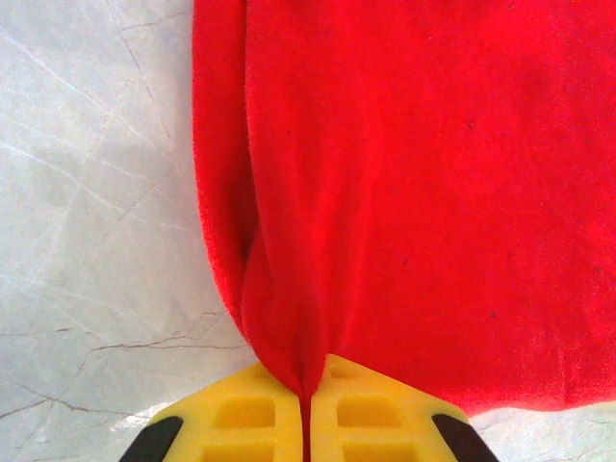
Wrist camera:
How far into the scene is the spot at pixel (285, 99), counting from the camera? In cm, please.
9.6 cm
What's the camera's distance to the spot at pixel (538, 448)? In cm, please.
17.9 cm
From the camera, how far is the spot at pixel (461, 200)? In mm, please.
125 mm
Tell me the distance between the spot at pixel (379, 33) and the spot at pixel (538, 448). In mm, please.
198 mm
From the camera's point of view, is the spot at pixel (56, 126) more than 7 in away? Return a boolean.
false
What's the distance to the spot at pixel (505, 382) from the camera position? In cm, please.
13.6 cm
